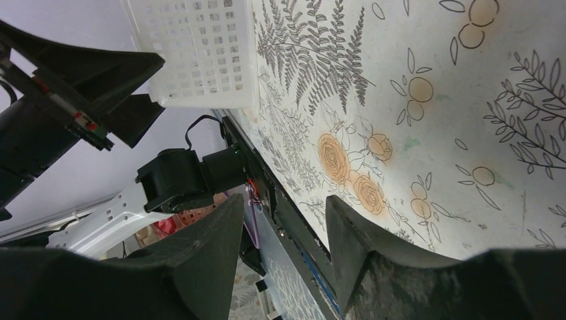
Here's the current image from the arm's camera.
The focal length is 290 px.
**Question:** Give the horizontal offset in the image from the fingertips to the point seen at column 193, row 53.
**Answer:** left 0.087 m

**Question:** Along the tool's pointing axis, how far past the tip is the point seen at column 193, row 53?
**Answer:** about 0.173 m

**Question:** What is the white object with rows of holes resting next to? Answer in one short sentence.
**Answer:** It is next to the surface with the leaf and circle pattern.

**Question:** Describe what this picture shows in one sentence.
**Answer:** Two dark gripper fingers reach over a pale surface printed with leaves and orange circles, with a white object full of holes and black and white robot-like equipment to the left.

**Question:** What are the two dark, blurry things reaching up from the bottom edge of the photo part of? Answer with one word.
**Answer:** Gripper

